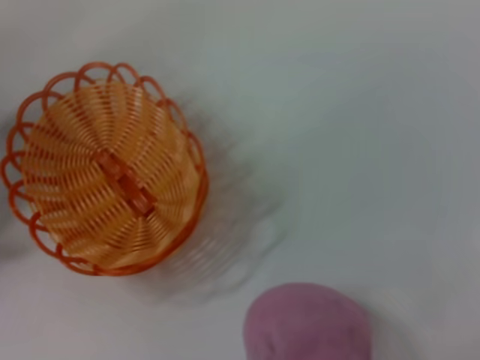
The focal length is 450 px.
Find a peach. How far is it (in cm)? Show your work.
Position in the image: (308, 324)
Opposite edges: (244, 321), (369, 321)
Span in pixels = 369 - 244 = 125 px
Actual span: about 6.2 cm
Depth = focal length * actual span / span in pixels = 450 * 6.2 / 125 = 22.3 cm
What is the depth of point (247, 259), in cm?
28.0
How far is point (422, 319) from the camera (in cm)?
23.8
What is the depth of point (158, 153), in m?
0.325
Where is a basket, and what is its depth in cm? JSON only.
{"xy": [101, 169], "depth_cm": 33.9}
